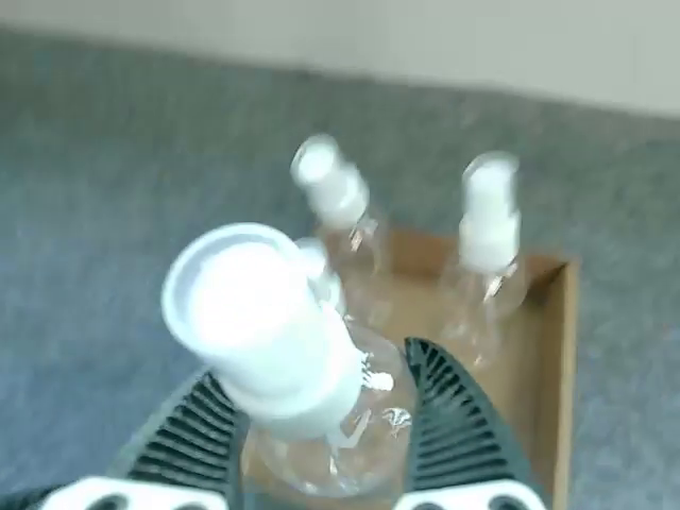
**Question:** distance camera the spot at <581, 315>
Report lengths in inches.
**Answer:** That's 11.8 inches.

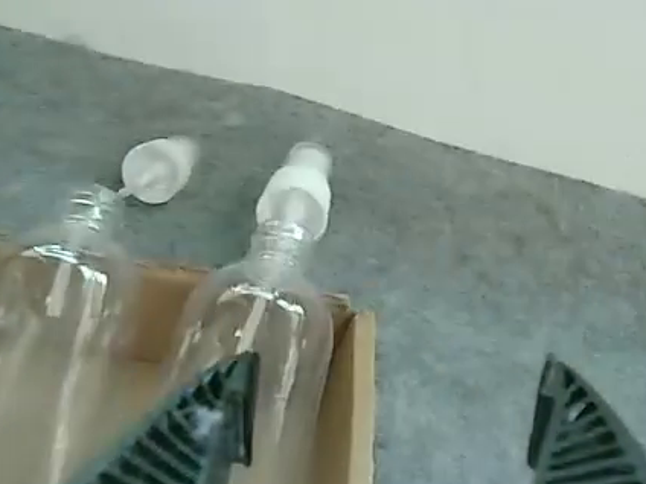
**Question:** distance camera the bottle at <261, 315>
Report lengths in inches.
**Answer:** That's 7.9 inches.

